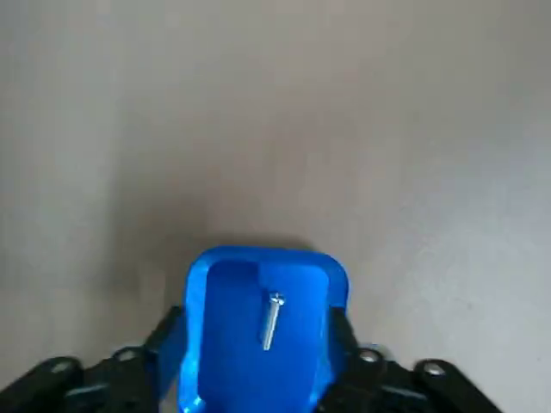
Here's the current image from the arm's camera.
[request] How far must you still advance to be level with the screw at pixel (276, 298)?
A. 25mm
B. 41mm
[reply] A.
